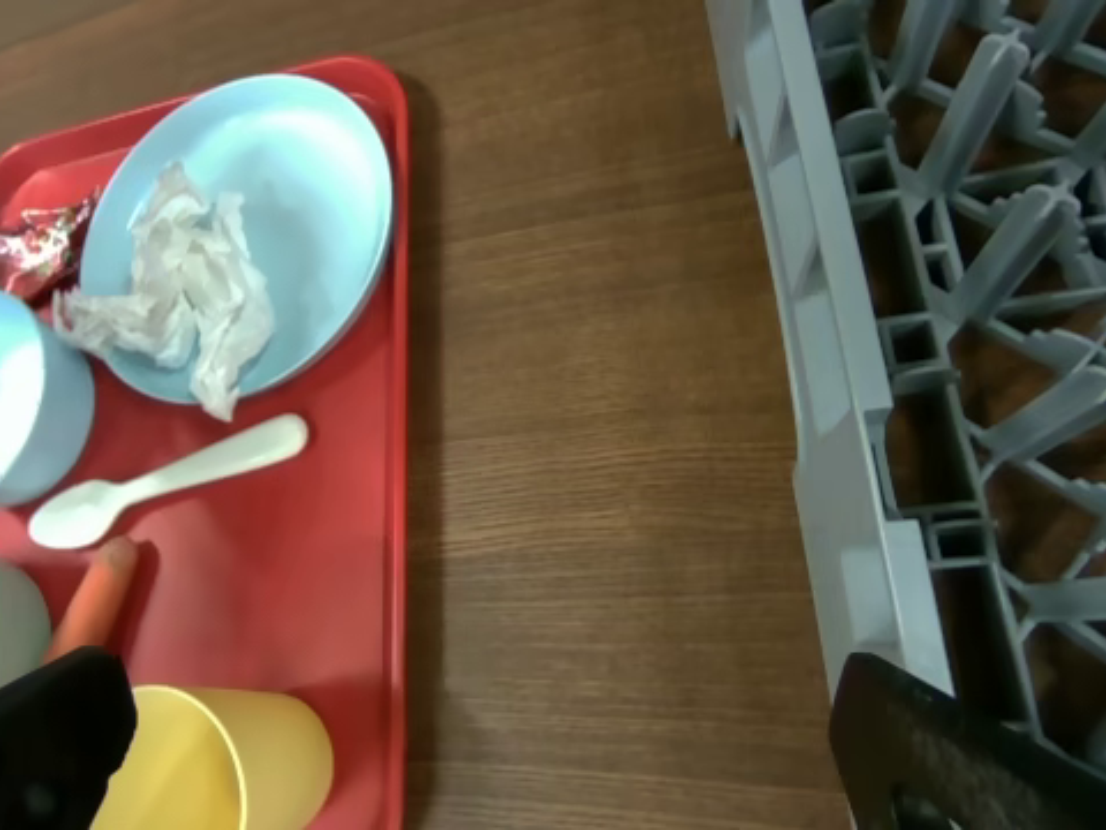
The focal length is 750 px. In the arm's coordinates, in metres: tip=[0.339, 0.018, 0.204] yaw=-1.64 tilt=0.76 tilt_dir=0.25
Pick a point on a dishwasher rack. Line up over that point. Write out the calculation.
Dishwasher rack: pixel (991, 346)
Spot straight below the gripper: (629, 652)
Error right in the image ≈ 0.140 m
Error up in the image ≈ 0.110 m
Image right, in the arm's axes = (cos(yaw), sin(yaw)) = (cos(-1.64), sin(-1.64)) = (-0.069, -0.998)
Image up, in the arm's axes = (-sin(yaw), cos(yaw)) = (0.998, -0.069)
Move = error right × image right + error up × image up = 0.140 × (-0.069, -0.998) + 0.110 × (0.998, -0.069) = (0.100, -0.147) m
Target = tip + move = (0.339, 0.018) + (0.100, -0.147) = (0.439, -0.129) m
Length of the move = √(0.100² + (-0.147)²) = 0.178 m
Lined up to begin with (within 0.02 m)? 0.178 ≥ 0.02, so no
